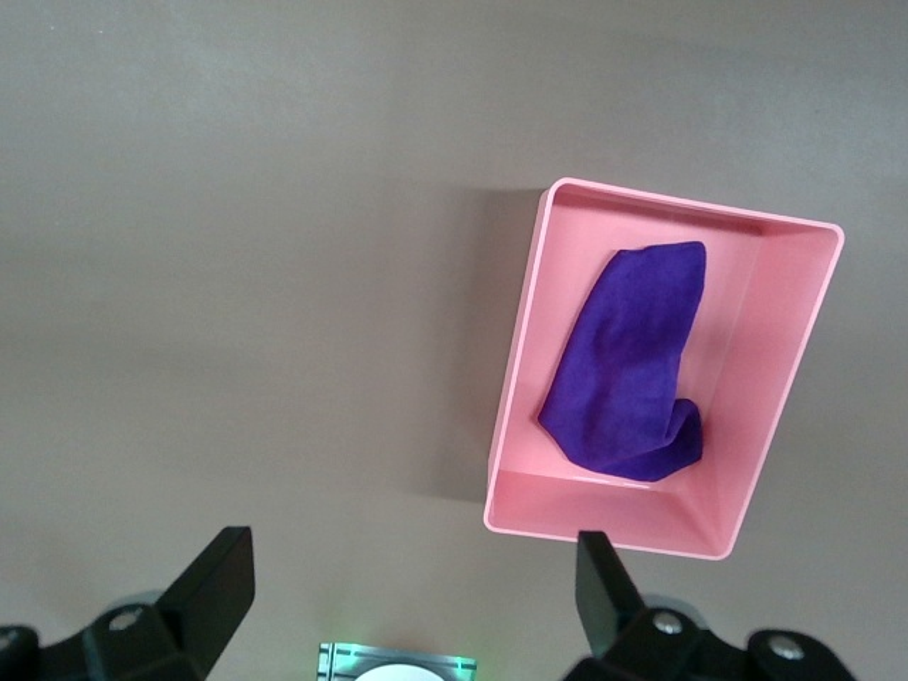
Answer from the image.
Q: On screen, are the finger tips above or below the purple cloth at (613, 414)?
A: below
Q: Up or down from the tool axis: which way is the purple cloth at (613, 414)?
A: down
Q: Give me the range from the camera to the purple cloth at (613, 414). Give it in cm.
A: 55.1 cm
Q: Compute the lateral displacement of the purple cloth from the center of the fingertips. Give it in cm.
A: right: 17.1 cm
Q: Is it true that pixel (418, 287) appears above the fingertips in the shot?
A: yes
